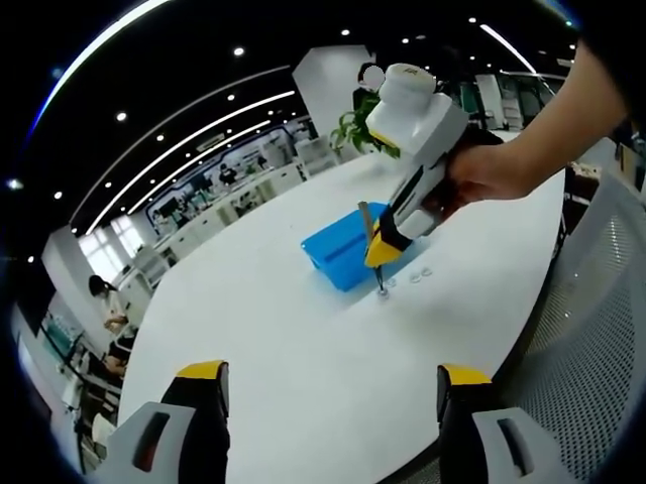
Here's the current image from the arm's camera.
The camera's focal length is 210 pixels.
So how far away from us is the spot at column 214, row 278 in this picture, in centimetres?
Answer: 53.7
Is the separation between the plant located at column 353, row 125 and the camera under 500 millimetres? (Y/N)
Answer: N
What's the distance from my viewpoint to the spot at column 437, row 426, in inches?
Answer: 5.0
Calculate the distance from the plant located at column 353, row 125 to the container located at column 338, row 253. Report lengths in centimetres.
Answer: 54.9
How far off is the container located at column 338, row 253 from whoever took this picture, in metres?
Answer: 0.391
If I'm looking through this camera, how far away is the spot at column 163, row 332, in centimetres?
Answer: 41.6
